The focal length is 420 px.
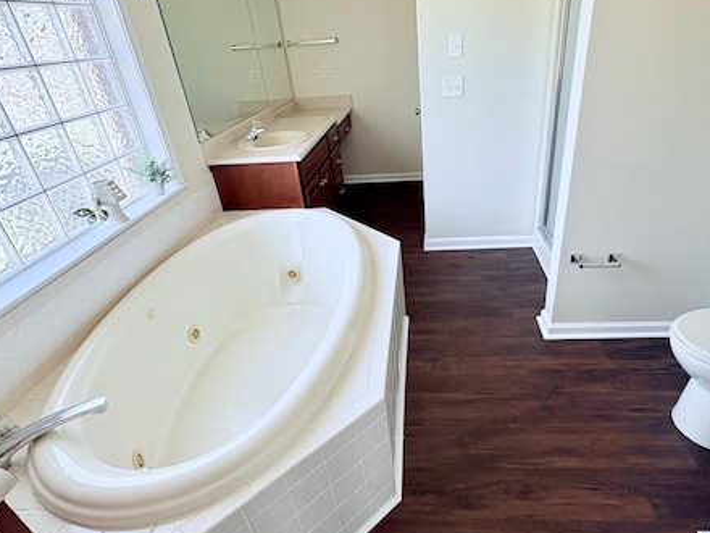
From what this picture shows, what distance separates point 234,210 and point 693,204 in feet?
7.24

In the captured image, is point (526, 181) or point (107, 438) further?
point (526, 181)

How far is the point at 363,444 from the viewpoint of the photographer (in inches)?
46.5

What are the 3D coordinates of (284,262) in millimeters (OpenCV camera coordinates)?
(-339, -29, 2204)

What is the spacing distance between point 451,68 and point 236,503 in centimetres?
212

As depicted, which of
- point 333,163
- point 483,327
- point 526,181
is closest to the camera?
point 483,327

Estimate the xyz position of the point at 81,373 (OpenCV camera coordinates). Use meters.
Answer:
(-0.78, 0.31, 1.35)

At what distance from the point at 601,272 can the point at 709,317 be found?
0.46 meters

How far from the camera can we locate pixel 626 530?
3.94 feet

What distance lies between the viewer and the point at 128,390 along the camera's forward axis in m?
1.49

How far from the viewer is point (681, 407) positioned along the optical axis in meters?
1.42

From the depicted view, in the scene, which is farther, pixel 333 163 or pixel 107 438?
pixel 333 163

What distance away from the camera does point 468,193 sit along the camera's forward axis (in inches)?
99.9

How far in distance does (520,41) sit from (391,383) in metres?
1.86

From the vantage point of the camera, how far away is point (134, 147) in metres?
1.99

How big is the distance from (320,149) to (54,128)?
1483 mm

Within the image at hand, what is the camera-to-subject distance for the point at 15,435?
1.13 meters

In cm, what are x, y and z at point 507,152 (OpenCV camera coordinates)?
(92, -68, 237)

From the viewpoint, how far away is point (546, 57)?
208 cm

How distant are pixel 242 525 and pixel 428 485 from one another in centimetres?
66

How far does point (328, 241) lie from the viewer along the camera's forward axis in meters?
1.99

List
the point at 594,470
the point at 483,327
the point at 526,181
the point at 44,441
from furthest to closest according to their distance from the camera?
the point at 526,181 → the point at 483,327 → the point at 594,470 → the point at 44,441

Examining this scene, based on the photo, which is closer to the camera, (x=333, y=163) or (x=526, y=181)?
(x=526, y=181)
